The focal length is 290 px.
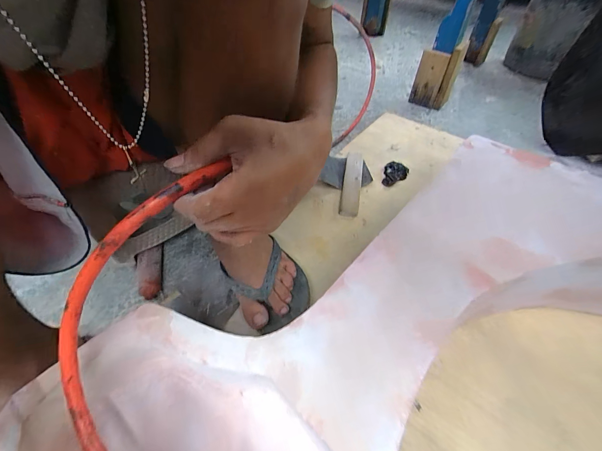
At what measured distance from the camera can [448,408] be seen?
372 millimetres

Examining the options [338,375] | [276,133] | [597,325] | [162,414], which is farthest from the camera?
[597,325]

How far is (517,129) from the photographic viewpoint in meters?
0.849

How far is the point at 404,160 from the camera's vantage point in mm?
711

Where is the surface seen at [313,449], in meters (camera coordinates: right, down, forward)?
(0.013, 0.238, 0.303)

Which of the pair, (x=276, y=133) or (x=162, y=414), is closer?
(x=276, y=133)

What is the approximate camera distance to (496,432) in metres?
0.355

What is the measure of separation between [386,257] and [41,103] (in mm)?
405

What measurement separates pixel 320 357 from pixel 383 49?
1.402m

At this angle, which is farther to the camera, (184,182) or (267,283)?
(267,283)

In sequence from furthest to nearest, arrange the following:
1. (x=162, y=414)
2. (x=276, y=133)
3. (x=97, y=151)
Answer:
(x=97, y=151) > (x=162, y=414) > (x=276, y=133)

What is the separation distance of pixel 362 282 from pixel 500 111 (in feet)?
3.071

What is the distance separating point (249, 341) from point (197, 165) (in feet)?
0.607

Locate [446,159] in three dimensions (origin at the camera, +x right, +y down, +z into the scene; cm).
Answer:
(35.8, -16.3, 70.6)

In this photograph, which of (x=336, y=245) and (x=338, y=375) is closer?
(x=338, y=375)

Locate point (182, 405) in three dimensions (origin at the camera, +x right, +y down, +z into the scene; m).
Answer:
(-0.137, 0.209, 0.331)

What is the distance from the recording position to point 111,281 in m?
0.520

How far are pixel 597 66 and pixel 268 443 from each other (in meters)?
0.957

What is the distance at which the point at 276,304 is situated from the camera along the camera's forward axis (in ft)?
1.407

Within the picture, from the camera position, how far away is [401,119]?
2.838ft

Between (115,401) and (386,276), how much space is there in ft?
1.138

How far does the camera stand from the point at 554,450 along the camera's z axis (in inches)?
13.46

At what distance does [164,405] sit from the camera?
1.087ft
